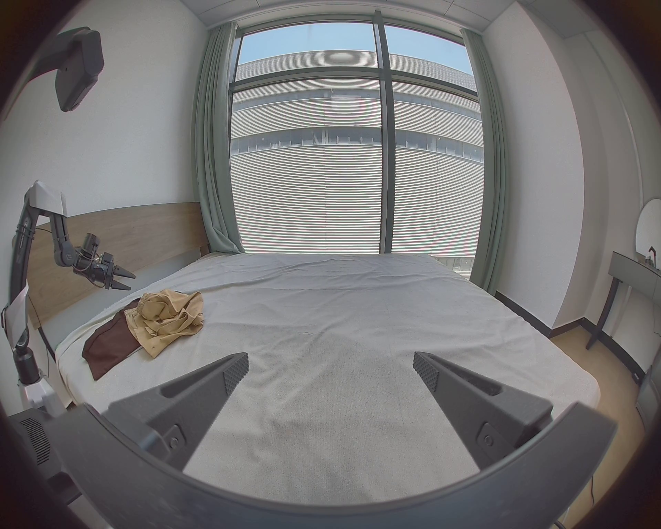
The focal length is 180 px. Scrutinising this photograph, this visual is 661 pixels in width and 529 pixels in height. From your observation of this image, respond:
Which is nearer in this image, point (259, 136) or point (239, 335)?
point (239, 335)

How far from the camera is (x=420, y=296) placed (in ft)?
2.370

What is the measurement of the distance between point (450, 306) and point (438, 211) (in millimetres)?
1061

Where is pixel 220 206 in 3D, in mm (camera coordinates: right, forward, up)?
(-928, 1324, 490)

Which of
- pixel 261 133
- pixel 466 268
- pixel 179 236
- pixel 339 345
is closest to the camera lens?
pixel 339 345

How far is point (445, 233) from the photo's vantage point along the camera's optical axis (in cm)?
141.5

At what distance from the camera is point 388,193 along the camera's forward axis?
1335 millimetres

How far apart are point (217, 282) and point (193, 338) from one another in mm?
458

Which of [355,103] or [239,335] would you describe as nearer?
[239,335]

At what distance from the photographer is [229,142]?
4.106ft

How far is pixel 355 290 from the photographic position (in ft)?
2.619

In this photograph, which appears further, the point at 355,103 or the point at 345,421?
the point at 355,103

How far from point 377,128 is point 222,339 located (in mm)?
1780

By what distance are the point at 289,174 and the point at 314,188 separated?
0.242m

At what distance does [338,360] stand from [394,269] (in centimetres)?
78.1

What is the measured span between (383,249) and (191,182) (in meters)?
1.828

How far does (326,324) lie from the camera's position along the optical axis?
558 mm

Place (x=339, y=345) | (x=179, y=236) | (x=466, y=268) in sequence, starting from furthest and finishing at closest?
(x=466, y=268) → (x=179, y=236) → (x=339, y=345)

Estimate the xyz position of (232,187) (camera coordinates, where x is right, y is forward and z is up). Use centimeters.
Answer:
(-86.4, 138.5, 68.4)

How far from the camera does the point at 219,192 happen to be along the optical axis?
1.281 metres

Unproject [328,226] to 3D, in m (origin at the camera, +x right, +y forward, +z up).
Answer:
(-0.016, 1.521, 0.331)

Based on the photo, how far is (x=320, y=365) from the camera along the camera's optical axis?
400 mm

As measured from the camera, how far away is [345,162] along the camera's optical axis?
1.370 metres
